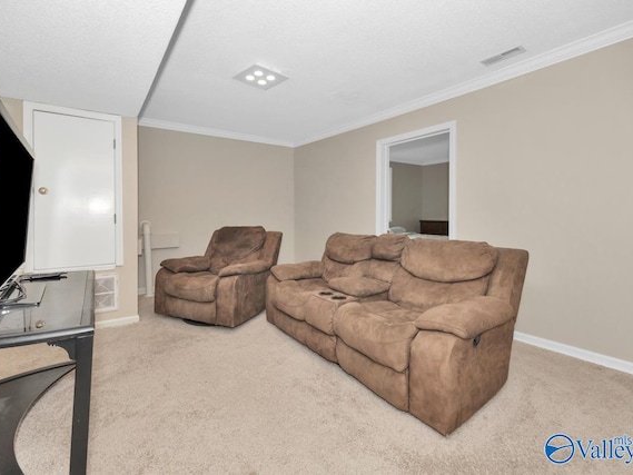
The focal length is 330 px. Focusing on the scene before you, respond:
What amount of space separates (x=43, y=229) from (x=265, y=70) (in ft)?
7.85

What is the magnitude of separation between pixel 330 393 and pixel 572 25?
9.55 ft

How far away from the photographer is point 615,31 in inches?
92.4

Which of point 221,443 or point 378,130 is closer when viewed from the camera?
point 221,443

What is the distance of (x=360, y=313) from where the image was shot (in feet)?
6.90

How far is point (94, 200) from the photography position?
3.02 metres

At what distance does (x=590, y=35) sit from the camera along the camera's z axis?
242 cm

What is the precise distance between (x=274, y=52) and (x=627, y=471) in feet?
10.3

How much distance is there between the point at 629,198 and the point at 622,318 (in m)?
0.85

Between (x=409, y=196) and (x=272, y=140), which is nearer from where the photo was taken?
(x=272, y=140)

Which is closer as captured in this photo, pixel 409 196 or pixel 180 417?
pixel 180 417

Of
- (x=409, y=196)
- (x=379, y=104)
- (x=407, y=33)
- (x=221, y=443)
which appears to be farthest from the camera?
(x=409, y=196)

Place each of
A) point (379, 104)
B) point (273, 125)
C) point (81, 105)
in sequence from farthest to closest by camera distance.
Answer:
1. point (273, 125)
2. point (379, 104)
3. point (81, 105)

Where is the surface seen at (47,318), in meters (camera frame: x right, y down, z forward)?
(-0.94, 0.28, 1.11)

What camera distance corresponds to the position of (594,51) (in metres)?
2.49

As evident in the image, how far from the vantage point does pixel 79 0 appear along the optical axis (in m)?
1.59

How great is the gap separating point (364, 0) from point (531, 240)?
7.47 ft

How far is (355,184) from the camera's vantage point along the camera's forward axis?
14.8 ft

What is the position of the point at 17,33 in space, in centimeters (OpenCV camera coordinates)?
(-173, -118, 183)

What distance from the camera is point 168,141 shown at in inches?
175

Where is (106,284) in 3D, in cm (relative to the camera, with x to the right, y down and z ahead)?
(-205, 45, 311)

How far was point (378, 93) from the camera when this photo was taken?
11.3ft

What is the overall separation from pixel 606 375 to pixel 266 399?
2.31m
